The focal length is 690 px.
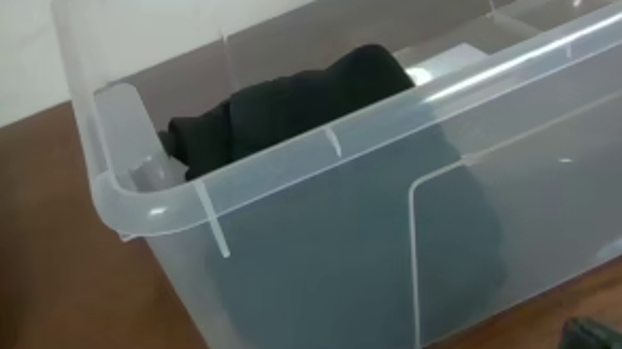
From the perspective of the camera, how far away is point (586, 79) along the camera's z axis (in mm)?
243

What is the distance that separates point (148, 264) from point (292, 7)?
0.195m

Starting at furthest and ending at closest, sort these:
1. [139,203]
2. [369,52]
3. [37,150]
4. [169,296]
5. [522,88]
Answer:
[37,150] → [369,52] → [169,296] → [522,88] → [139,203]

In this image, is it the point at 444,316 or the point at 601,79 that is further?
the point at 444,316

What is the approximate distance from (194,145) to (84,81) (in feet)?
0.327

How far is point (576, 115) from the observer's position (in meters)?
0.252

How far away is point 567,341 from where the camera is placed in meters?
0.099

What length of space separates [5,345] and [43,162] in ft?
0.634

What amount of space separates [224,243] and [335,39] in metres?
0.302

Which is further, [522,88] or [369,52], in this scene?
[369,52]

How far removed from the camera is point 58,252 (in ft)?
1.395

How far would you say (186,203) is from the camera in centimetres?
19.9

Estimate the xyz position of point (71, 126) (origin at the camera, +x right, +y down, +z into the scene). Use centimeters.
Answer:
(-20.3, -4.0, 56.4)

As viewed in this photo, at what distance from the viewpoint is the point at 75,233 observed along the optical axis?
0.438 metres

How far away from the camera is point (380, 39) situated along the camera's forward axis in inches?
19.67

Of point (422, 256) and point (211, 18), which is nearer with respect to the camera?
point (422, 256)

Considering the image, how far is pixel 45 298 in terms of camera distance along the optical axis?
39.1cm

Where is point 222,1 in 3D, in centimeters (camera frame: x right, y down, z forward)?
(-5.8, -11.2, 43.7)

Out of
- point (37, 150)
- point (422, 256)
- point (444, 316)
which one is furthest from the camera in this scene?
point (37, 150)

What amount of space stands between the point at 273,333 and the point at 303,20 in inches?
10.67

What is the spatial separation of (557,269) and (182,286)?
16.9 cm

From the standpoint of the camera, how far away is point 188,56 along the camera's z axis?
1.461ft

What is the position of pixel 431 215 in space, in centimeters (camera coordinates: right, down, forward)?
(4.1, 1.4, 24.9)
